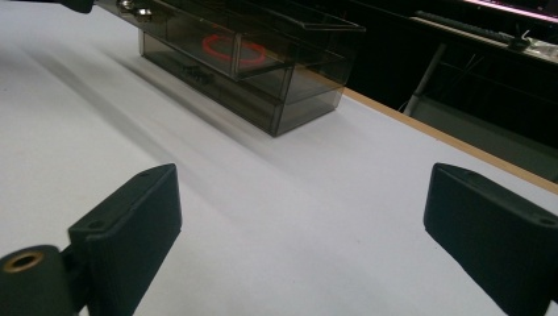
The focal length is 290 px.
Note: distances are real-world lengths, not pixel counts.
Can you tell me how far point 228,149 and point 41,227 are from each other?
0.14m

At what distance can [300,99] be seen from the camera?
283 millimetres

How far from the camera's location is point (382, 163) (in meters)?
0.29

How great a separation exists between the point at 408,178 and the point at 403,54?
5.256 ft

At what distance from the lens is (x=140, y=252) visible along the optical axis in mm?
69

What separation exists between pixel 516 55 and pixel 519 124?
2.320ft

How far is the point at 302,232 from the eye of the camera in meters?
0.19

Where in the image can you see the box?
(263, 73)

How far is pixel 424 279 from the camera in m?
0.18

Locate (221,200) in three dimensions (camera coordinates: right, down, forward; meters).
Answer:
(-0.039, 0.029, 0.196)

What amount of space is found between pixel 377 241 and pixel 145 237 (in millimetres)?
167

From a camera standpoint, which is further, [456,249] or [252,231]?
[252,231]

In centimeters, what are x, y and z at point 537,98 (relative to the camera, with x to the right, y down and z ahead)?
(128.2, -29.6, 140.6)

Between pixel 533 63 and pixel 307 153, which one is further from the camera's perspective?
pixel 533 63

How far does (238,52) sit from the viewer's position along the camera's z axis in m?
0.19

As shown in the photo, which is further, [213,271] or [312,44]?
[312,44]

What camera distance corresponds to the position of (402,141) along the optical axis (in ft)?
1.14

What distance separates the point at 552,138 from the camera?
4.646 ft
